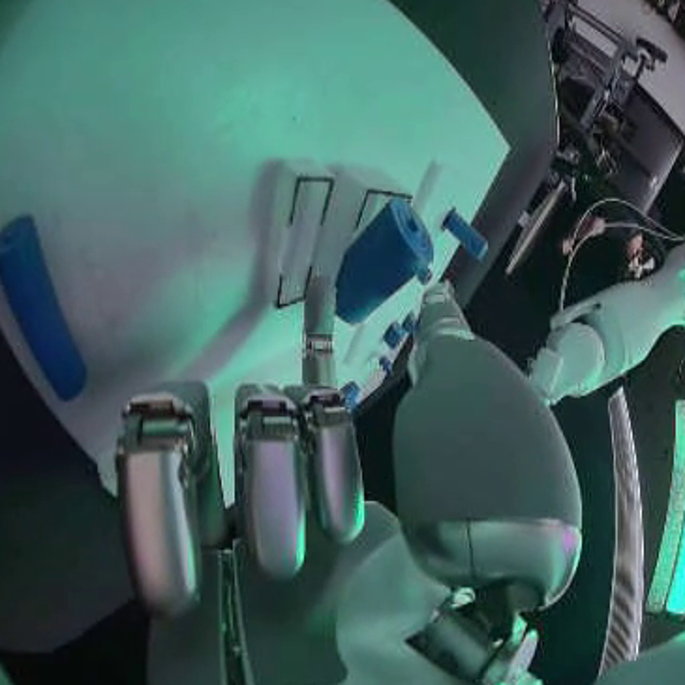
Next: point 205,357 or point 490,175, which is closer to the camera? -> That's point 205,357.
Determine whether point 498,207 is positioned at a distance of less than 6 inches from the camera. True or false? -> false
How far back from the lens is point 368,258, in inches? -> The camera is 5 inches from point 368,258.
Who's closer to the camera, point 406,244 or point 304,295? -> It looks like point 406,244 is nearer.
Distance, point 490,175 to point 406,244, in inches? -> Best guess: 9 inches.
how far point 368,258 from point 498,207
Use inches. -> Just about 14 inches.
